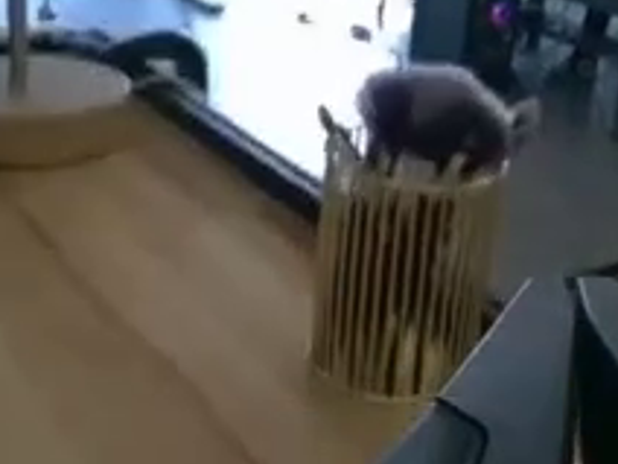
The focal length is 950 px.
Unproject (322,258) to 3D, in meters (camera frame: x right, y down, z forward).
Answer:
(0.008, 0.011, 0.423)

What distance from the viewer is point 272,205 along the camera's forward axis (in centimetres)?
59.6

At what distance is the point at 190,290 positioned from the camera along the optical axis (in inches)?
19.59

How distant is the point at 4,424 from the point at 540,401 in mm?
353

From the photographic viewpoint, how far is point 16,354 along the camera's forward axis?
43.9 centimetres

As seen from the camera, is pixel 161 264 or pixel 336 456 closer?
pixel 336 456

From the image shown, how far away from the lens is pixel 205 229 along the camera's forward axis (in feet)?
1.842

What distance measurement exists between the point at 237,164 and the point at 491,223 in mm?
287

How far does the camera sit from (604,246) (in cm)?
253.9

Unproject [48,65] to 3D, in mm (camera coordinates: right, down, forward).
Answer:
(-180, -119, 713)

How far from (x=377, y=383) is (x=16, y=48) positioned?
14.79 inches

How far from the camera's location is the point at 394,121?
1.215 feet

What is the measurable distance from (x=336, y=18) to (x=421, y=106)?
169.29 inches

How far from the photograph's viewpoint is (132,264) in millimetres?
521

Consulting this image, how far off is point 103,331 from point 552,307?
0.386 m

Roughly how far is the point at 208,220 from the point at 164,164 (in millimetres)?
88

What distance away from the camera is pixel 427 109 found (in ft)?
1.180

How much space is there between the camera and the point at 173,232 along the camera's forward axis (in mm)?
556

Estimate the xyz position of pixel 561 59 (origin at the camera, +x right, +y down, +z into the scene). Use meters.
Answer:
(1.046, -0.715, 3.795)
